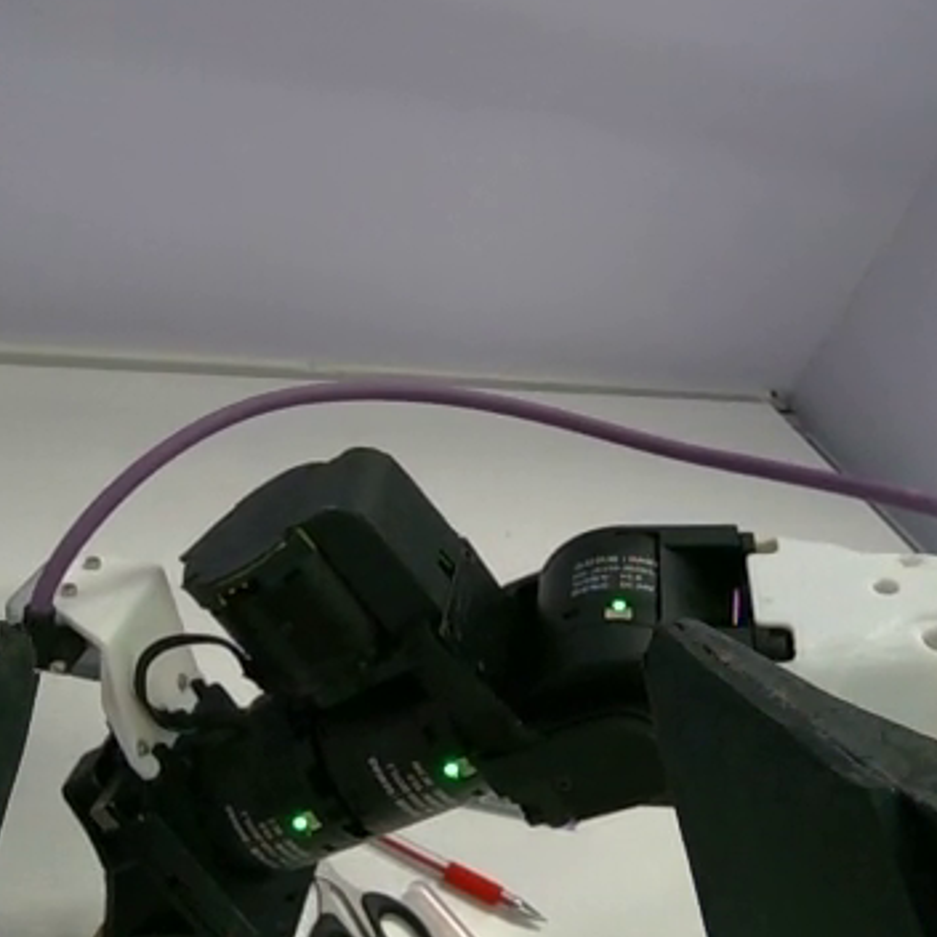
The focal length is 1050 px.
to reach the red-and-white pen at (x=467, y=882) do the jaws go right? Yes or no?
yes
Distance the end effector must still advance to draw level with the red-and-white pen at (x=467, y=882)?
4.1 in in the pointing direction.
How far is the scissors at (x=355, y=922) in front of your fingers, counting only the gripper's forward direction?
3.1 in in the pointing direction.
